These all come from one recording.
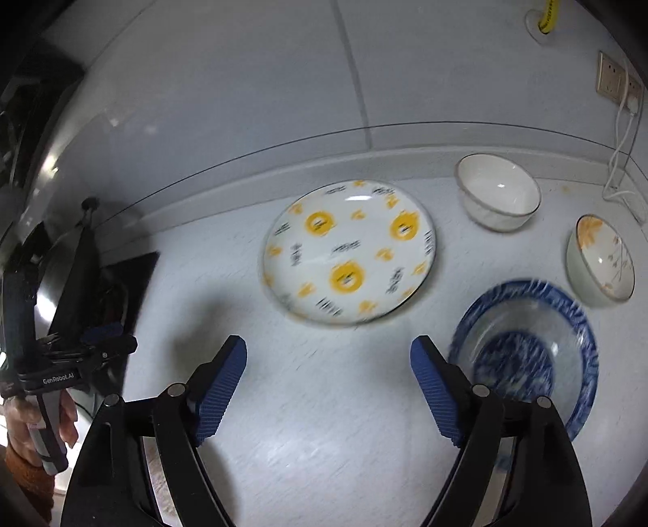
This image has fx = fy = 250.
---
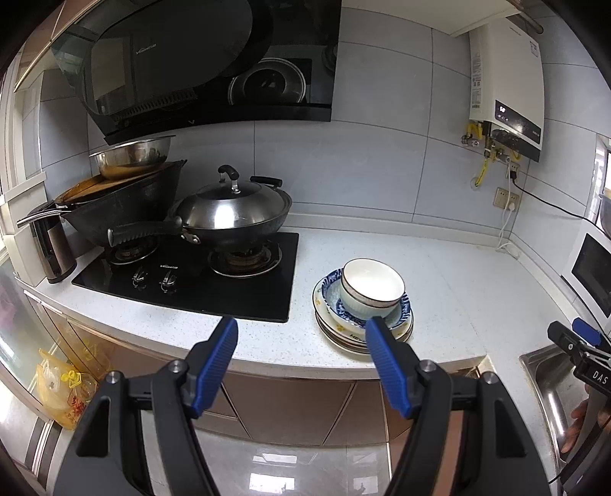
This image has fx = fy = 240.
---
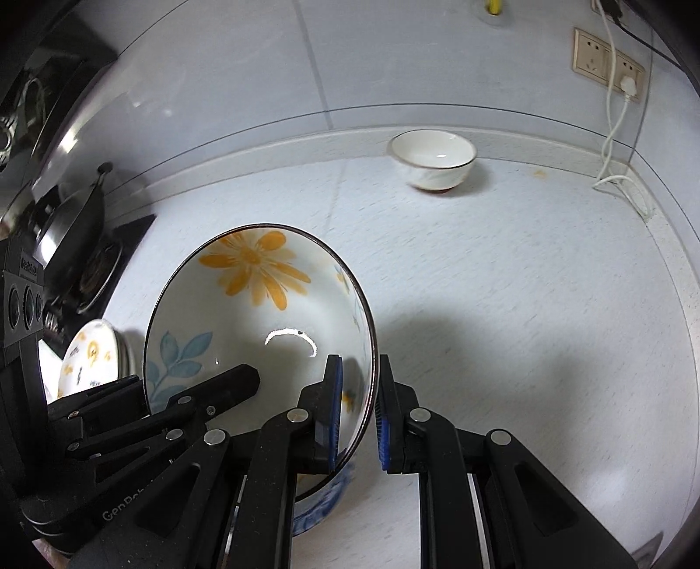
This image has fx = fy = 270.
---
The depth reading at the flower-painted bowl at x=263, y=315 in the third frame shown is 0.156 metres.
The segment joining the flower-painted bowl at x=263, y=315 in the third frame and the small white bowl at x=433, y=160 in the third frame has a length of 0.332 metres.
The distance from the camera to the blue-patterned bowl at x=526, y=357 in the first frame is 0.156 metres.
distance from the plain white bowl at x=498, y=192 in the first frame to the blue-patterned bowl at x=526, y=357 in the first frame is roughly 0.218 metres
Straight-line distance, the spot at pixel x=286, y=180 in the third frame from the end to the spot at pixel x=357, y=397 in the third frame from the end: 0.303 metres.
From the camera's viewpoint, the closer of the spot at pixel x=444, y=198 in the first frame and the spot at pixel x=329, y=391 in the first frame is the spot at pixel x=329, y=391 in the first frame.
